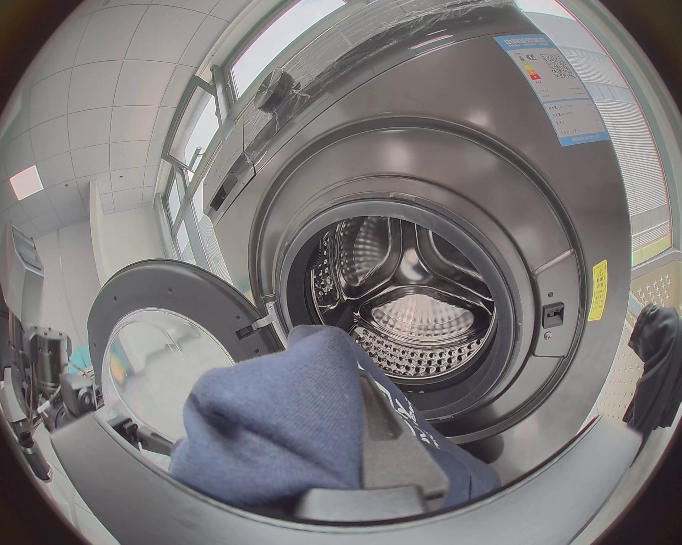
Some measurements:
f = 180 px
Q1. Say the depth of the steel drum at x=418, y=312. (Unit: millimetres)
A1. 474 millimetres or so.

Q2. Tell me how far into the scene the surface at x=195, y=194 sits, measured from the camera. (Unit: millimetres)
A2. Its depth is about 1956 millimetres.

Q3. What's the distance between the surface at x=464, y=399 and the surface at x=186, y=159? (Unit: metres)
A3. Close to 3.411 metres.

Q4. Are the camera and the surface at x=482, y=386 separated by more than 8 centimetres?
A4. Yes

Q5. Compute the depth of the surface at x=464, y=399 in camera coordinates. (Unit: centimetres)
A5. Somewhere near 17.2 centimetres.

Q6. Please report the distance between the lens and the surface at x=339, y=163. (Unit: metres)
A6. Around 0.171 metres.

